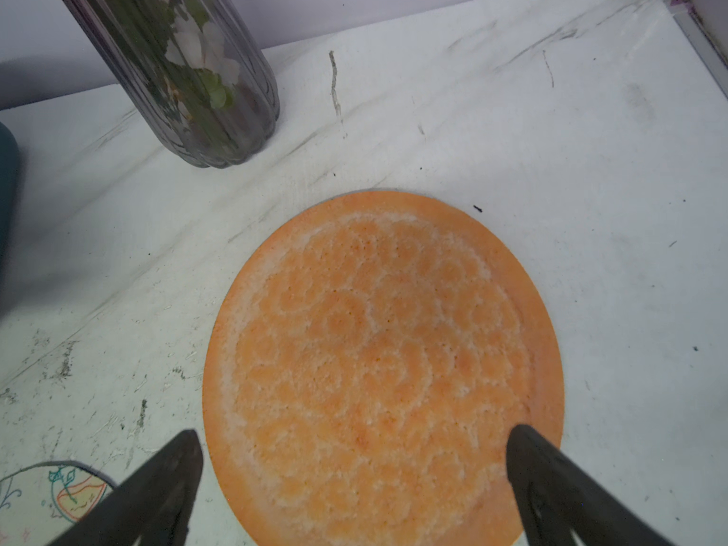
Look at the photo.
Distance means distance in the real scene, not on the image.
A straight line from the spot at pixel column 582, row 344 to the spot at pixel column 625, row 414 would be 3.9 centimetres long.
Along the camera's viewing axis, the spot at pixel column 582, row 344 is 19.8 centimetres out.
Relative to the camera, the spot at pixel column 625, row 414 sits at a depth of 18.5 centimetres.
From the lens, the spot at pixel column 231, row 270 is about 23.5 centimetres away.
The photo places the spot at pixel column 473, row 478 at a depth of 17.9 centimetres.
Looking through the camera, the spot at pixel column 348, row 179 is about 24.9 centimetres away.
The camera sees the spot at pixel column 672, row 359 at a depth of 19.1 centimetres.
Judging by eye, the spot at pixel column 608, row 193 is 22.6 centimetres from the camera.
